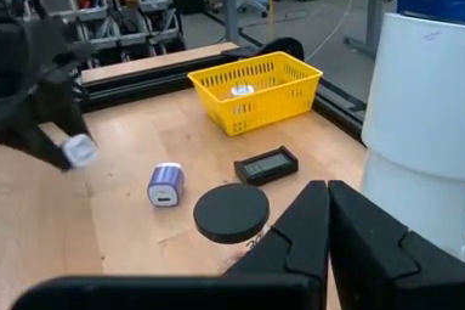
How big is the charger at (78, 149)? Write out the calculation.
Actual size ≈ 3.1 cm
Edges: (66, 157), (93, 141)
Size in pixels = √((93 - 66)² + (157 - 141)²) = 31 px
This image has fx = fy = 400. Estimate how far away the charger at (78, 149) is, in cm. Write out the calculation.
Distance from the camera = focal length × actual size / size in pixels = 400 × 3.1 / 31 = 40.0 cm
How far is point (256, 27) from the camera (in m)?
3.511
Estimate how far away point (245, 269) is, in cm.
6.0
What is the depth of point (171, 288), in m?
0.035
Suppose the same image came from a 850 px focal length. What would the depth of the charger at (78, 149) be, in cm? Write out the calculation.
Distance from the camera = focal length × actual size / size in pixels = 850 × 3.1 / 31 = 85.0 cm
